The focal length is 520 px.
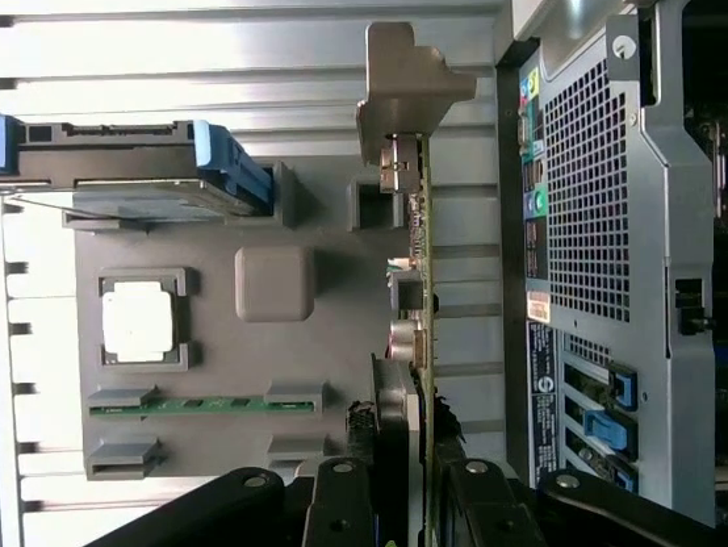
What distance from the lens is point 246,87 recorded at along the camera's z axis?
1.120ft

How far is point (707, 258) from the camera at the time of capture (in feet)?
0.58

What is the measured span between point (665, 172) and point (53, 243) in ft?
1.16

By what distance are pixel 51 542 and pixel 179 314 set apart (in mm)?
182

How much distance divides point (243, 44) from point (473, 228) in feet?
0.64

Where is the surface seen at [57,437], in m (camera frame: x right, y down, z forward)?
(-0.206, 0.110, 0.348)

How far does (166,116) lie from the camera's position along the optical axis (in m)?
0.34

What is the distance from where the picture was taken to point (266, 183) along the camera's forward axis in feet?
0.95

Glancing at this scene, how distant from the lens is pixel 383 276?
34.0 cm

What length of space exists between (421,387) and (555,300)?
165mm

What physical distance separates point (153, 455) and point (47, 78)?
25.6 cm

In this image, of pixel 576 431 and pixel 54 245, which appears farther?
pixel 54 245

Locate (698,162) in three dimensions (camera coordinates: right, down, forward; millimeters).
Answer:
(117, -39, 176)

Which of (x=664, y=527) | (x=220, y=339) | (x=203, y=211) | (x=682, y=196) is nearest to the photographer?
(x=664, y=527)

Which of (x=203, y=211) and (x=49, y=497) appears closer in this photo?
(x=203, y=211)

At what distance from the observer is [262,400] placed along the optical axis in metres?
0.33

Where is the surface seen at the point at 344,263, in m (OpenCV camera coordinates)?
(-0.012, -0.006, 0.339)

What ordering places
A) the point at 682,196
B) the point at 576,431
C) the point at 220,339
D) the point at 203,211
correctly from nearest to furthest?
the point at 682,196
the point at 203,211
the point at 576,431
the point at 220,339

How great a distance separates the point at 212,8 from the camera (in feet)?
1.11

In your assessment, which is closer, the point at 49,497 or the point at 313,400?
the point at 313,400

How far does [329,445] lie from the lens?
1.109ft

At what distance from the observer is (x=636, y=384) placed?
7.82 inches

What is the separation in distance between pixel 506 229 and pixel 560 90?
3.65 inches
